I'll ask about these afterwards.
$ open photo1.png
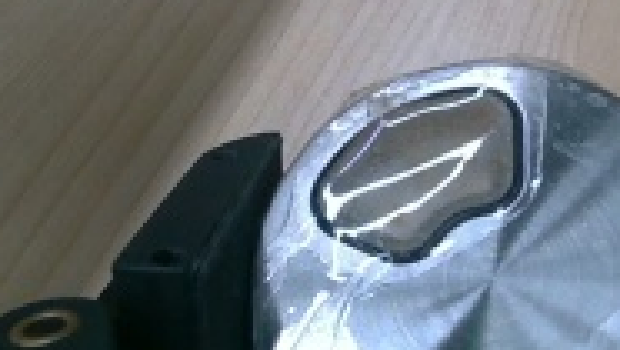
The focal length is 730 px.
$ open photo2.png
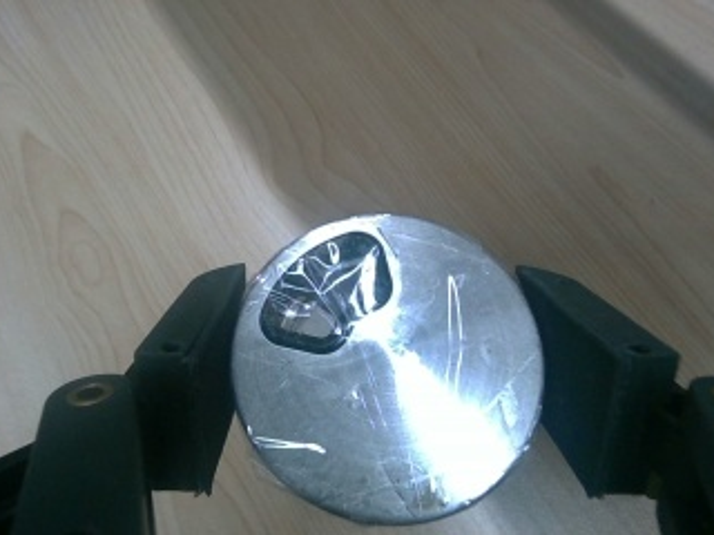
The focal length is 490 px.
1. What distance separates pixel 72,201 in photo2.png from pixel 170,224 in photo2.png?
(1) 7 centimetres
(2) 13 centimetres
(1) 7 centimetres
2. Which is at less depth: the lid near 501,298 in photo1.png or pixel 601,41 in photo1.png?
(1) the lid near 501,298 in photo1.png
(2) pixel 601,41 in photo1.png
(1) the lid near 501,298 in photo1.png
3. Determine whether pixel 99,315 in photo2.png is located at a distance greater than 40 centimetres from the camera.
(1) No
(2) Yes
(1) No
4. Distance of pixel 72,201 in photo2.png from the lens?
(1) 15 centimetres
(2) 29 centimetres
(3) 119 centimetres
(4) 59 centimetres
(2) 29 centimetres
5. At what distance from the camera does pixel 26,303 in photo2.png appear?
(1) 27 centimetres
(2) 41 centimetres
(1) 27 centimetres
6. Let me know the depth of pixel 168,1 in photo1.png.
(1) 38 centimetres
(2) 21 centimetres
(1) 38 centimetres
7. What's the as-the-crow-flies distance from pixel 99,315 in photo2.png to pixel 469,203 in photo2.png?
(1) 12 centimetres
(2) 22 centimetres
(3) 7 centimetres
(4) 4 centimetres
(2) 22 centimetres
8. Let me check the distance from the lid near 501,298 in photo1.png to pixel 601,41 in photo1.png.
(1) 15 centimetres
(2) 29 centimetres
(2) 29 centimetres
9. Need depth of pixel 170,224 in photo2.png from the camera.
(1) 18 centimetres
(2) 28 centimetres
(2) 28 centimetres
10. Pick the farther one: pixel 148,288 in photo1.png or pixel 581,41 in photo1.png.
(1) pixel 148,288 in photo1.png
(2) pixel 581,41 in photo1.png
(2) pixel 581,41 in photo1.png
